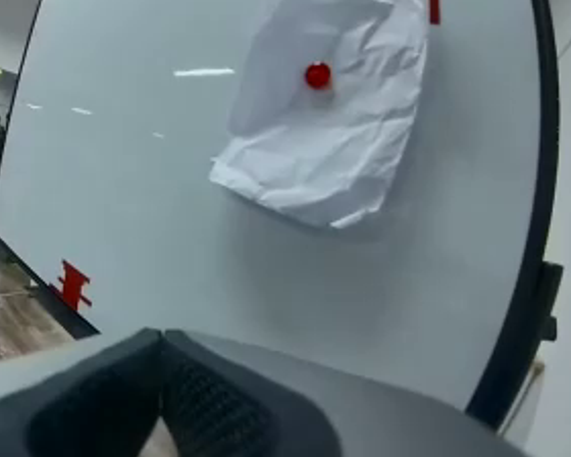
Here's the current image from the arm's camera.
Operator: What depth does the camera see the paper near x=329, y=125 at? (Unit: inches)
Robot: roughly 13.6 in
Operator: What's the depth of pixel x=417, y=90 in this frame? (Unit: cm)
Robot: roughly 30.7 cm
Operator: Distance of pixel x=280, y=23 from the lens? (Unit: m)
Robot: roughly 0.350 m
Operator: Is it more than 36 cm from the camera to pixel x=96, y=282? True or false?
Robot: true
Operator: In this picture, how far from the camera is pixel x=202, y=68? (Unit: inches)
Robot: roughly 15.9 in
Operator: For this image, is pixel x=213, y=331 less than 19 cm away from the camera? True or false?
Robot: false
